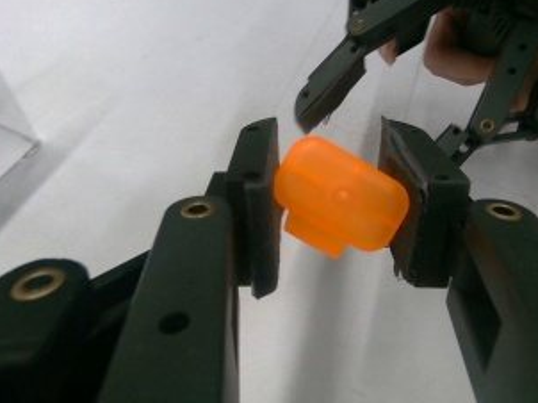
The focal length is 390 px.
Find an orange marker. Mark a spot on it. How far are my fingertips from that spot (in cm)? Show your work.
Where the fingertips would meet: pixel (319, 171), depth: about 10.8 cm
Orange marker: pixel (341, 207), depth: about 8.5 cm
Forward = object depth - fingertip depth = 8.5 - 10.8 = -2.3 cm
Right of the fingertips: about 0.4 cm
Down from the fingertips: about 0.9 cm
Straight-line distance = sqrt(forward^2 + right^2 + down^2) = sqrt((-2.3)^2 + 0.4^2 + 0.9^2) = 2.5 cm
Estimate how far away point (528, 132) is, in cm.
15.1
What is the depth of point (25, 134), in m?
0.222
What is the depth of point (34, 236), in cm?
20.0
